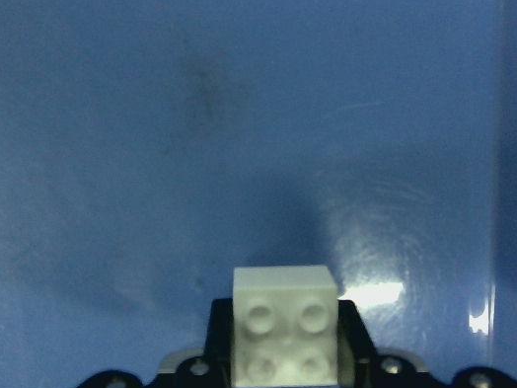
Work out how far the block is from the camera's viewpoint.
Options: 140 mm | 94 mm | 63 mm

140 mm

Give me the in-plane correction for aiming the gripper at the block.

Left: 3 mm, up: 15 mm.

